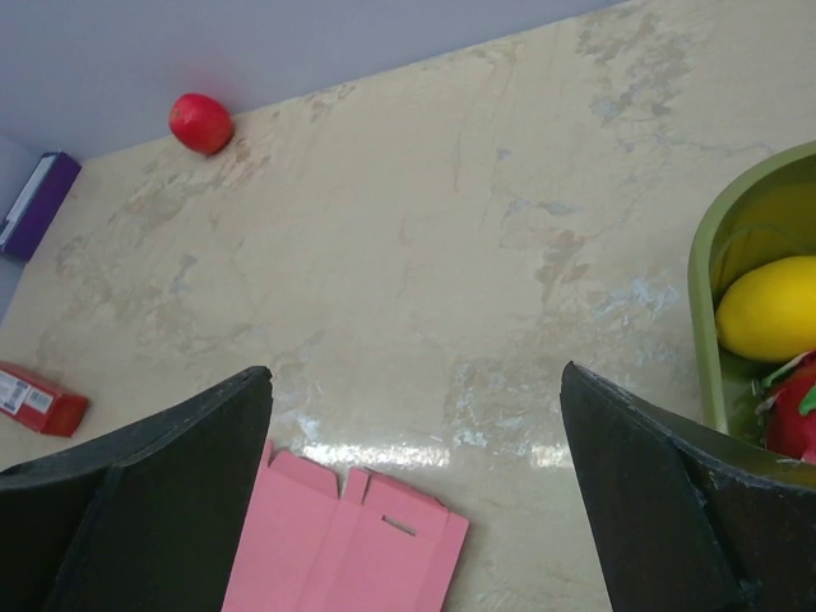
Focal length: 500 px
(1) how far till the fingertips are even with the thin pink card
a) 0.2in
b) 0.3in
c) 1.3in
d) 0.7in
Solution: c
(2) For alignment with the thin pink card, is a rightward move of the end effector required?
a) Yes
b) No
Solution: b
